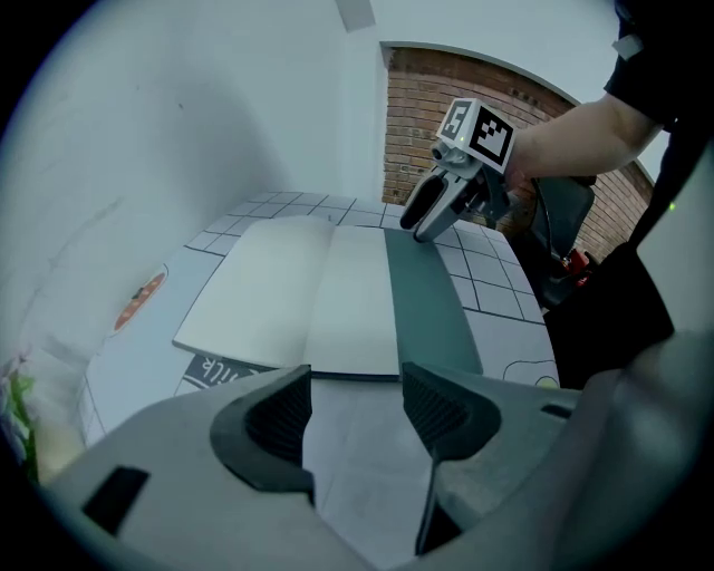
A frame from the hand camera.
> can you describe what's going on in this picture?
a gripper's jaws are in the foreground, facing an open book with blank pages on a table covered in a patterned cloth. across the table, a person in dark clothes holds another gripper with black and white square markers on it, near the book's edge. there are white walls and a brick section in the background.
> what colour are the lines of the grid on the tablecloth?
the grid lines are black.
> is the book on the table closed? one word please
open
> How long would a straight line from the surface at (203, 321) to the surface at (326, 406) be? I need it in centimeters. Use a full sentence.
The real-world distance between the surface at (203, 321) and the surface at (326, 406) is approximately 15 cm.
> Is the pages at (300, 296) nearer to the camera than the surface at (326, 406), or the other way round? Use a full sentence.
Depth-wise, of the surface at (326, 406) and the pages at (300, 296), the nearer is the surface at (326, 406).
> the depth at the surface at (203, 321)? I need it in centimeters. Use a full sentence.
Seen from the camera, the surface at (203, 321) lies at a depth of 14 cm.
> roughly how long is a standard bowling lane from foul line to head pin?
it's about 18 metres, or 60 feet.
